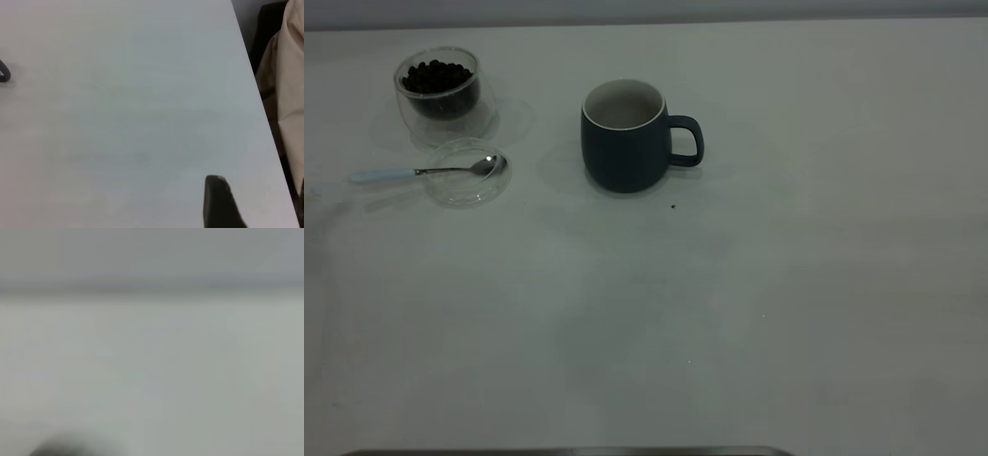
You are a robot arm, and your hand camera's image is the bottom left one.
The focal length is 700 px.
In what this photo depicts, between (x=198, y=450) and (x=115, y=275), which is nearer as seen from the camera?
(x=198, y=450)

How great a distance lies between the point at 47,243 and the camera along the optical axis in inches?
25.71

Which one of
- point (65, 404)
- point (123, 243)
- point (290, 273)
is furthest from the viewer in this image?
point (290, 273)

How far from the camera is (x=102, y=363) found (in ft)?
2.04

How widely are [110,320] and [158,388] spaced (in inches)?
3.04

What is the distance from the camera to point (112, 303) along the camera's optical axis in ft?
2.17

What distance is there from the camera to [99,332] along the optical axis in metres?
0.64

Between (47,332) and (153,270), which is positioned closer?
(47,332)

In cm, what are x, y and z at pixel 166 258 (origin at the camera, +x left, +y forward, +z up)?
(-1.4, 70.2, 8.1)

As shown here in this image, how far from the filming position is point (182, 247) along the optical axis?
0.69 meters

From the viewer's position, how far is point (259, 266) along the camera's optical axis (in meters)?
0.74

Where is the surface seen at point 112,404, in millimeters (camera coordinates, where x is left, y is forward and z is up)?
(34, 605, -54)

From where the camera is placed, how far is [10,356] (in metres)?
0.60

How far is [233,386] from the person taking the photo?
2.155 ft

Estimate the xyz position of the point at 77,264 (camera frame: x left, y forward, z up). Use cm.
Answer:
(6.9, 68.6, 7.3)

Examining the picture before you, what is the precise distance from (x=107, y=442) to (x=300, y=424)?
194 mm

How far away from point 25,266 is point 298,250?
0.899 feet

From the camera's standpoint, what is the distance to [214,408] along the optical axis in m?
0.64

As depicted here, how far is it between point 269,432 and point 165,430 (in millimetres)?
104

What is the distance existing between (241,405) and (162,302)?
125 mm

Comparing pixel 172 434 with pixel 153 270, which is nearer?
pixel 172 434

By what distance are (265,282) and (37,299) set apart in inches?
10.23

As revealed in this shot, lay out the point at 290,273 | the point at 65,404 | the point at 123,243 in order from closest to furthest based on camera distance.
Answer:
the point at 65,404 < the point at 123,243 < the point at 290,273
